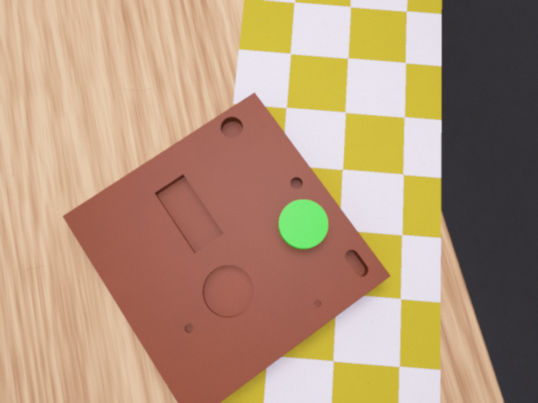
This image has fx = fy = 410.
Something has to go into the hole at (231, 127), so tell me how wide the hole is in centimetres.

2.0cm

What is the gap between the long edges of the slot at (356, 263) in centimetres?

1.1cm

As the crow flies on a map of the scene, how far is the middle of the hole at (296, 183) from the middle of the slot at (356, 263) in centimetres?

8.4cm

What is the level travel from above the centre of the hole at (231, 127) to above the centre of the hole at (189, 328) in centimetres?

17.4cm

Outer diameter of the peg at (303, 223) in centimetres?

4.0cm

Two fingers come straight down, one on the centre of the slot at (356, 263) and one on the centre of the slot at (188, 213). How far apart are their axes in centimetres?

14.7cm

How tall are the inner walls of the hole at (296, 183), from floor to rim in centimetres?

1.0cm

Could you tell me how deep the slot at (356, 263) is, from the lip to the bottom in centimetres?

1.3cm

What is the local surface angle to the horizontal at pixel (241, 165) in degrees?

0 deg

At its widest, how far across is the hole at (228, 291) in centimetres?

4.2cm

